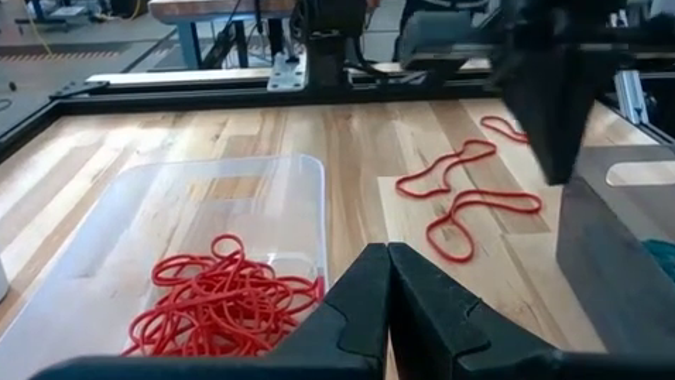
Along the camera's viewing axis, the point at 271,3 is 152.5 cm out.
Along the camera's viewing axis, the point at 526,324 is 28.4 cm out.
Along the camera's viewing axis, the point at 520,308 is 29.6 cm out.
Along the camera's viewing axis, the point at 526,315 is 29.0 cm out.
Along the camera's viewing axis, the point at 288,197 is 42.7 cm out.
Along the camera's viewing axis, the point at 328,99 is 62.3 cm out.
